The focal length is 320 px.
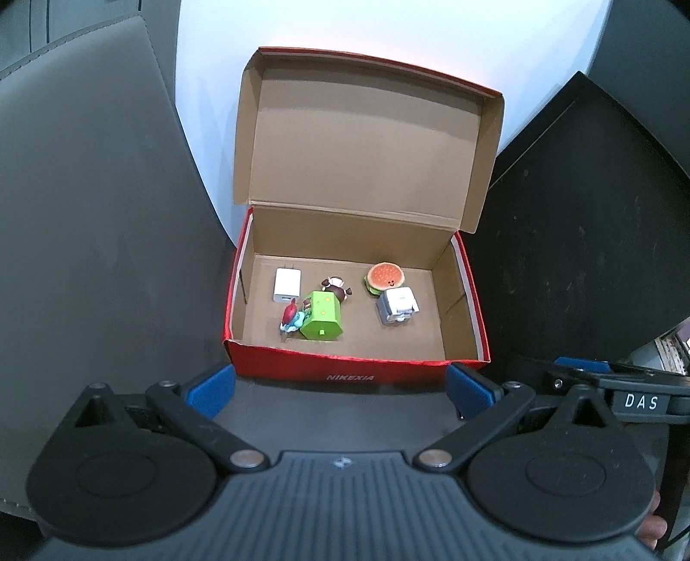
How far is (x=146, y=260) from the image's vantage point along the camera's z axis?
0.263 metres

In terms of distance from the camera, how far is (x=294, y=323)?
41.8 centimetres

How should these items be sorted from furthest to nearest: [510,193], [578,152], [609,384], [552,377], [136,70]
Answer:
[510,193], [578,152], [136,70], [552,377], [609,384]

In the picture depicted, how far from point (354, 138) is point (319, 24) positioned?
16.9cm

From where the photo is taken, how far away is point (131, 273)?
23.9 centimetres

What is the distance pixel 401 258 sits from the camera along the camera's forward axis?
529mm

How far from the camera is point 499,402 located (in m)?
0.081

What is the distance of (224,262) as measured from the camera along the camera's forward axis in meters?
0.458

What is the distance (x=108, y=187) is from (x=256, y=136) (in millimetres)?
235

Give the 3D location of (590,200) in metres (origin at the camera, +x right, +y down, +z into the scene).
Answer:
(0.327, -0.115, 0.319)

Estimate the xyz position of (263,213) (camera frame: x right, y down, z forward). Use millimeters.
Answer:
(-110, -105, 441)

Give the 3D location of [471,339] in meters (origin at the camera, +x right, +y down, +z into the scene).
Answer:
(0.175, 0.069, 0.408)

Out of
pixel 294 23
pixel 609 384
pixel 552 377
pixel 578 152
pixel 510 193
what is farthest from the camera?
pixel 510 193

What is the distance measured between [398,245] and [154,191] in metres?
0.358

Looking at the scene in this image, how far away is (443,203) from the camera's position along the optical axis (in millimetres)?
446

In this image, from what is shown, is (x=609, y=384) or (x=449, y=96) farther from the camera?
(x=449, y=96)

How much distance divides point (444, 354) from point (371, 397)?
0.138 m

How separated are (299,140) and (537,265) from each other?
14.52 inches

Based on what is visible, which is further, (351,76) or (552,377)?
(351,76)

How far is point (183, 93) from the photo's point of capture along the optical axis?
1.228 ft

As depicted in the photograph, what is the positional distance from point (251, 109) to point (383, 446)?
1.535 ft

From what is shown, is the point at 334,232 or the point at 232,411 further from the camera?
the point at 334,232

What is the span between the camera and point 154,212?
10.78 inches
